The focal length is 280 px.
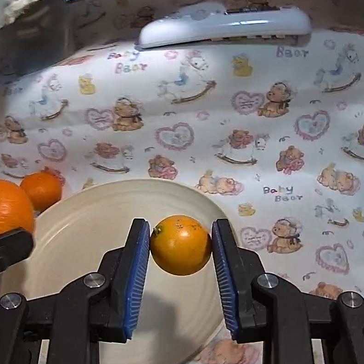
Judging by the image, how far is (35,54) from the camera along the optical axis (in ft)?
0.783

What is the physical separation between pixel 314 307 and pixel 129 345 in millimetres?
138

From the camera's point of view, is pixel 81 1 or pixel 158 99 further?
pixel 81 1

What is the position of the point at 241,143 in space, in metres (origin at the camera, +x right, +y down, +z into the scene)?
(0.056, -0.036, 0.261)

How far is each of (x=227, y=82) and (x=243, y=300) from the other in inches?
7.08

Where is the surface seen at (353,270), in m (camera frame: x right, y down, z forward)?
(0.136, 0.073, 0.187)

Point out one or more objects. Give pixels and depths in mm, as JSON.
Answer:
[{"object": "white remote", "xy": [227, 28], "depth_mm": 187}, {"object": "bear-print cloth", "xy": [318, 143], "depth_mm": 252}, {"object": "small orange", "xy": [181, 245], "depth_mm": 114}]

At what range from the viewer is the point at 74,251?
236 millimetres

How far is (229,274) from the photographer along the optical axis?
0.283 feet

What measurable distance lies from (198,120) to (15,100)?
0.184 metres

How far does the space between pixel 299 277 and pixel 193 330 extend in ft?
0.277

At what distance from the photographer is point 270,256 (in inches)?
8.25

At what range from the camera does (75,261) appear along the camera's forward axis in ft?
0.744

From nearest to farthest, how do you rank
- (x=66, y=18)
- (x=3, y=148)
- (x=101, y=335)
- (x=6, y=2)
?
(x=101, y=335), (x=6, y=2), (x=66, y=18), (x=3, y=148)

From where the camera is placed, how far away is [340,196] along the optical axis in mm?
260

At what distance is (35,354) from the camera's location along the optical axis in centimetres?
6.2

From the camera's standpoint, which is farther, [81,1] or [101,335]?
[81,1]

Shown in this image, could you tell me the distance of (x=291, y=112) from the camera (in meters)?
0.233
